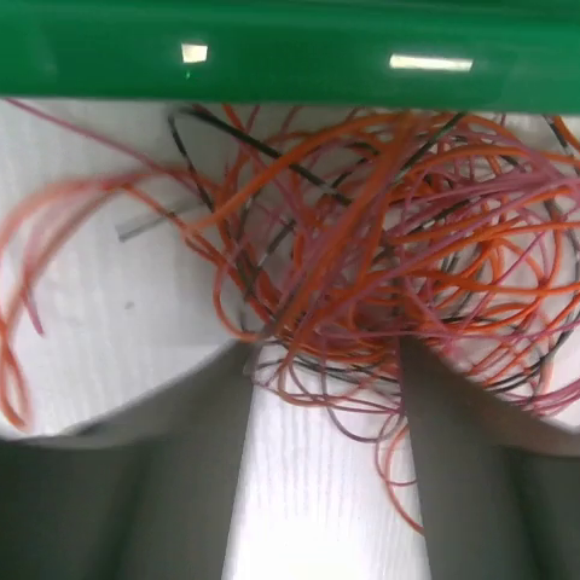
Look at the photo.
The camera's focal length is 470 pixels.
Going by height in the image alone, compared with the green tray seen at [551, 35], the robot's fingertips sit lower.
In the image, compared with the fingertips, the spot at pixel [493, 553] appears lower.
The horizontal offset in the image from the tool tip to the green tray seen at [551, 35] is 34 millimetres right.
